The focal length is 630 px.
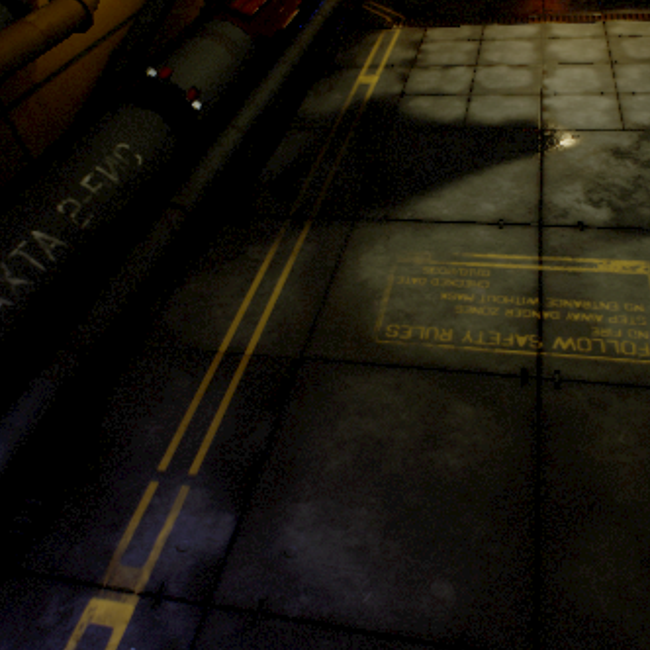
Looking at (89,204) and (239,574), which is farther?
(89,204)

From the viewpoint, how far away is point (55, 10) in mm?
4432

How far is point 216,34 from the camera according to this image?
654cm

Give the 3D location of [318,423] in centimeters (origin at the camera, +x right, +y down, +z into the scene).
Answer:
(-1, 55, 380)

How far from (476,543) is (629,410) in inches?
46.1

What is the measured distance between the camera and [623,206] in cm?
465

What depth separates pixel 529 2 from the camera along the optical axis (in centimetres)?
791

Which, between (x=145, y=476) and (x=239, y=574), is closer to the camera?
(x=239, y=574)

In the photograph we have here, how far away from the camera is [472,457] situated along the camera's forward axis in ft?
11.3

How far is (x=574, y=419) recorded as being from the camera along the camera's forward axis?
137 inches

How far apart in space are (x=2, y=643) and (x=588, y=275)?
3.88m

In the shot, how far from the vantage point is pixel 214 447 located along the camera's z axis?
12.6ft

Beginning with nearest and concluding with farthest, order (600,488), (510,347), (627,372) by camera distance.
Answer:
1. (600,488)
2. (627,372)
3. (510,347)

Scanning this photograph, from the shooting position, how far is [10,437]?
3776 mm

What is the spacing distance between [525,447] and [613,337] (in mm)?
1001

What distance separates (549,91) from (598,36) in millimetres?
1573

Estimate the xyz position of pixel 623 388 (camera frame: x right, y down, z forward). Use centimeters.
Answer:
(175, 36, 356)

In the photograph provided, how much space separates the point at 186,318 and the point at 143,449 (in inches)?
41.6

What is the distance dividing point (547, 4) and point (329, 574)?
306 inches

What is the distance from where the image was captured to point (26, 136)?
5728 millimetres

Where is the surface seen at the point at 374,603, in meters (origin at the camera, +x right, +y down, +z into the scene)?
(0.25, 1.25, 3.06)

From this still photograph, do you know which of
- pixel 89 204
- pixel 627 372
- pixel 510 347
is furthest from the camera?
pixel 89 204

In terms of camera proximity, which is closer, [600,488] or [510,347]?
[600,488]
